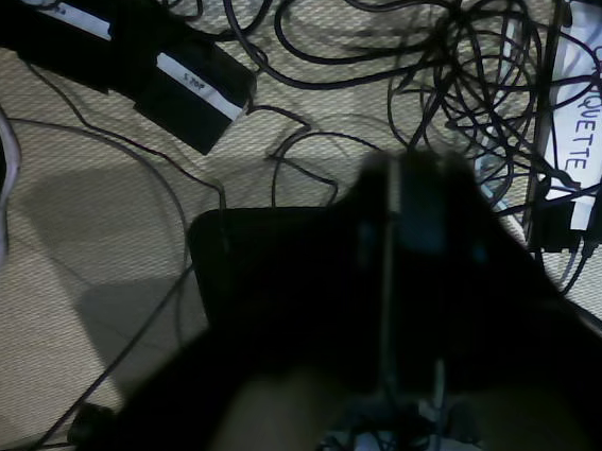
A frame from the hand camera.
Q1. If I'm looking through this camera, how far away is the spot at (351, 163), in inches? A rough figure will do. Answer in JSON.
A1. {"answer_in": 26}

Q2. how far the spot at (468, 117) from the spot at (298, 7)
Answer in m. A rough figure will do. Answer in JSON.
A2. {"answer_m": 0.20}

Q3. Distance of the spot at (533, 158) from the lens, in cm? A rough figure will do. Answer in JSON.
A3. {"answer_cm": 56}

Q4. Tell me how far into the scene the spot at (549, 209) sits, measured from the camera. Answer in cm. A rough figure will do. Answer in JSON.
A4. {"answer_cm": 59}

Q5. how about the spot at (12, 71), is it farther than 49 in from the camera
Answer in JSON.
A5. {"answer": false}

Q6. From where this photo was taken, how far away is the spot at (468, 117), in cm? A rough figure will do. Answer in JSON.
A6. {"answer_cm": 57}

